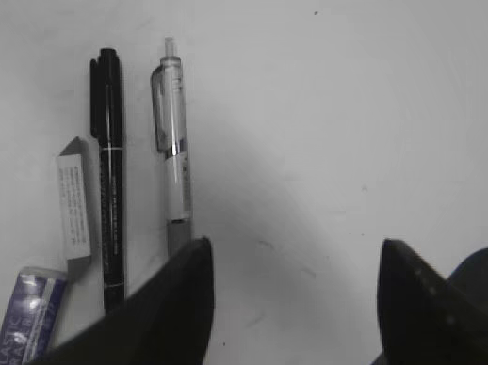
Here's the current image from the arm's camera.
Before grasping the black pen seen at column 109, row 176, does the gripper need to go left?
yes
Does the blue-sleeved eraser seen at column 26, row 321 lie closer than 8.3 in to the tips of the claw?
yes
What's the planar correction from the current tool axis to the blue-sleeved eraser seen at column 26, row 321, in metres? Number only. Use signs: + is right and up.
[-0.113, -0.068]
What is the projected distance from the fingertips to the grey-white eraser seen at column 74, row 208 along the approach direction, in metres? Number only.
0.083
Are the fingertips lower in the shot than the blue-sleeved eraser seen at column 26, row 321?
no
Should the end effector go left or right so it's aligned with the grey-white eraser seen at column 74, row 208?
left
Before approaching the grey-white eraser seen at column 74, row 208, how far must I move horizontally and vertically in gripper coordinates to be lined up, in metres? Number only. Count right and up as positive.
[-0.097, -0.028]
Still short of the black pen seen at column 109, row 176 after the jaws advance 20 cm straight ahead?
no
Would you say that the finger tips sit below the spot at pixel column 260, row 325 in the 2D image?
no
